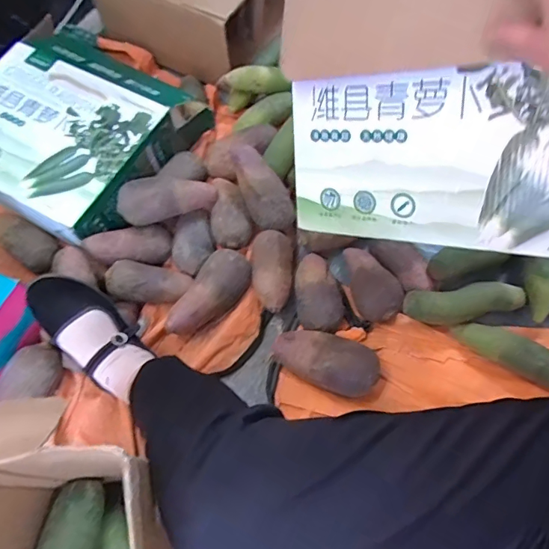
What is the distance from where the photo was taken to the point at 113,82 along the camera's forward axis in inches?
33.46

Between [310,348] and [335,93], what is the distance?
0.361 m

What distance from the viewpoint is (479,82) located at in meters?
0.427

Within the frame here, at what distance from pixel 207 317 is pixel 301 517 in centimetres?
47.8

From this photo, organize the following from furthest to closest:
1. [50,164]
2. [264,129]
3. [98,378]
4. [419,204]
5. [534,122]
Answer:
[264,129], [50,164], [98,378], [419,204], [534,122]

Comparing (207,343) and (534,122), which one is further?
(207,343)

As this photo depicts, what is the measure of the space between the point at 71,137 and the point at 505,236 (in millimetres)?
701

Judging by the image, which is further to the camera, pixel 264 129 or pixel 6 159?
pixel 264 129

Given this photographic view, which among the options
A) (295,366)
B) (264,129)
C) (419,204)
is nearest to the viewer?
(419,204)

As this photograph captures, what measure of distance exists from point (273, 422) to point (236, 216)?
496mm

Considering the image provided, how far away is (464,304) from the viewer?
2.356 ft

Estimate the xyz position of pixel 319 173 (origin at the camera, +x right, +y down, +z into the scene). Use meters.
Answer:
(0.054, -0.122, 0.560)

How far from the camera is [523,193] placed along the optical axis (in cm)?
44.3

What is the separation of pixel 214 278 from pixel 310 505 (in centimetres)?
47.2

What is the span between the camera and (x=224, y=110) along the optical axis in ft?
3.338

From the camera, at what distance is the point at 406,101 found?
0.471m

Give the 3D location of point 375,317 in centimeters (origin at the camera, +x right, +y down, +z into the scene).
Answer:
(16.4, 6.9, 74.9)

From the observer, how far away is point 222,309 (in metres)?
0.772

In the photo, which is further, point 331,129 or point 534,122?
point 331,129

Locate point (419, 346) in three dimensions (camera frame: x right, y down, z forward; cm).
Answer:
(23.6, 11.7, 75.2)

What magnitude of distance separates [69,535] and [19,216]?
1.966 ft

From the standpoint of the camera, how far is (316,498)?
1.041ft

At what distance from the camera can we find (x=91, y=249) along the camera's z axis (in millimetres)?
765
